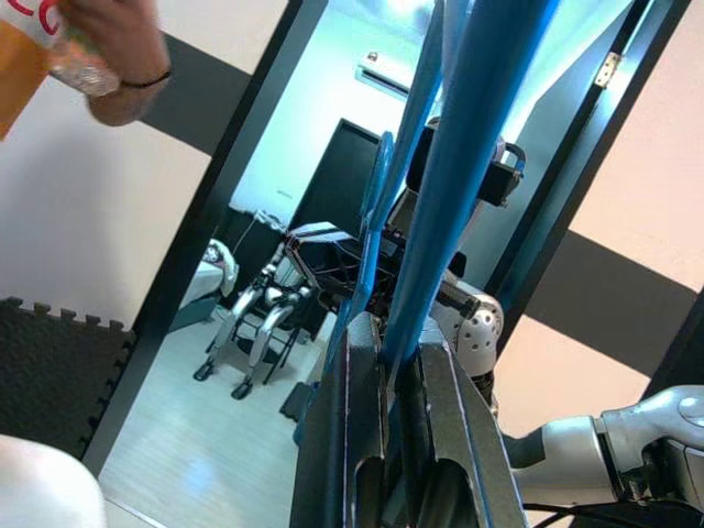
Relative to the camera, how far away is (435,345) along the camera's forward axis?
3.33 inches

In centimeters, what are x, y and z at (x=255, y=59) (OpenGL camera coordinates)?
(-21.5, 43.6, -96.6)

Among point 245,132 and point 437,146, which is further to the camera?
point 245,132

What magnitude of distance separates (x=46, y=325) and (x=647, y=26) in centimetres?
136.0

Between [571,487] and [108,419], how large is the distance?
0.993 metres

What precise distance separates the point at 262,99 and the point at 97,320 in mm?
572

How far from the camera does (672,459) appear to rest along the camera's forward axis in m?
0.286

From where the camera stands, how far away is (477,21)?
5.5cm

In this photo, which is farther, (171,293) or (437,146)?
(171,293)

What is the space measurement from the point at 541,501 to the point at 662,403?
0.111m

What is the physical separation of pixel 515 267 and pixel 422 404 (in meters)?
0.999

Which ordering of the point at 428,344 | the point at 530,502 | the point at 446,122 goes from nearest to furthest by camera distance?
the point at 446,122 → the point at 428,344 → the point at 530,502

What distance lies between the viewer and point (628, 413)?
323 mm

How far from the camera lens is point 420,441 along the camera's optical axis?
0.069 meters

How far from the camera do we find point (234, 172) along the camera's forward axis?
3.419ft

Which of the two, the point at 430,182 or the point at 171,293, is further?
the point at 171,293

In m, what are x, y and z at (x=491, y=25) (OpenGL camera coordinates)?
(0.016, 0.029, -0.054)

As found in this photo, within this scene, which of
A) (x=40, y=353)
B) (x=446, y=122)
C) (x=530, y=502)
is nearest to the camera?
(x=446, y=122)

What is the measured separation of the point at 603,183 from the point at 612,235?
112mm

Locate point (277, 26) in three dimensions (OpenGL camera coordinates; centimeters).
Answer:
(-16.8, 50.8, -96.8)

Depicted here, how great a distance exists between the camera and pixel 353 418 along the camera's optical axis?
69 millimetres

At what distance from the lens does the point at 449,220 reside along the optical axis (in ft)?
0.209

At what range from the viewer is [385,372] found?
0.080m
